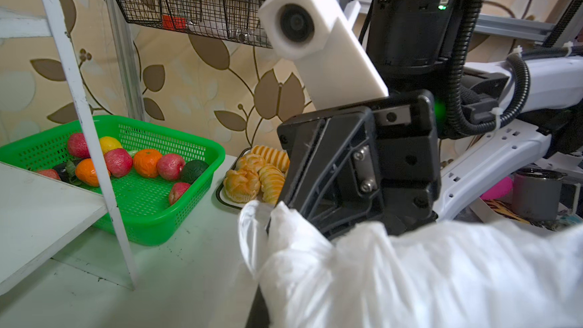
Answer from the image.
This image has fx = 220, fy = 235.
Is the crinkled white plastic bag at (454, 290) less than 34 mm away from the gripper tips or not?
No
